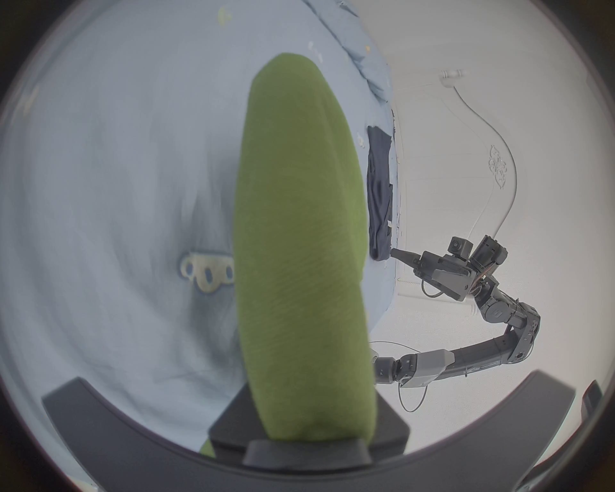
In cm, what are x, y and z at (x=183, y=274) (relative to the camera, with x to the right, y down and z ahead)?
(-9.2, 2.1, 10.5)

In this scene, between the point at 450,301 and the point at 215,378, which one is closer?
the point at 215,378

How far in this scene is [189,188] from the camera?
10.5 cm

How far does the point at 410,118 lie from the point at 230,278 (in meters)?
1.184

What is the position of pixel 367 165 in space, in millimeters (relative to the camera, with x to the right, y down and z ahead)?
(158, -214, 398)

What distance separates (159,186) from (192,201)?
27 mm

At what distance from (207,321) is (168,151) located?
0.446 feet

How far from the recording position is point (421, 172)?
72.2 centimetres

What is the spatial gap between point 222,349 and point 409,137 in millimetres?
1146

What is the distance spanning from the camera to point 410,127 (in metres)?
0.735

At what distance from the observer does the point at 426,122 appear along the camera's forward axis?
0.674 meters

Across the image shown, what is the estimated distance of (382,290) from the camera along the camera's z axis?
58.0cm

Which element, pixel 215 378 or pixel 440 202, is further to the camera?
pixel 440 202

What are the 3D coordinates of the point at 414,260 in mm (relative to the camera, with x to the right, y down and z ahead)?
(190, 25, 264)

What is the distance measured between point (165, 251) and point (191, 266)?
0.89 inches

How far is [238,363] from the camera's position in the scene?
140mm

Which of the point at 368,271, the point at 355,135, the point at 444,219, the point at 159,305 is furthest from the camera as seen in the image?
the point at 444,219

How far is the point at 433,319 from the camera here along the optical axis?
2.122ft

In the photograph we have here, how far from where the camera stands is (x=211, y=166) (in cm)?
11.6

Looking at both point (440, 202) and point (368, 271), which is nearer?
point (368, 271)

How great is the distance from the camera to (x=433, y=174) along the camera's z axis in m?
0.683

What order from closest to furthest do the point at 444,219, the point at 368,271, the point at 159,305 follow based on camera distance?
the point at 159,305 < the point at 368,271 < the point at 444,219

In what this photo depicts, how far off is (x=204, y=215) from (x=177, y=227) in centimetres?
2.3
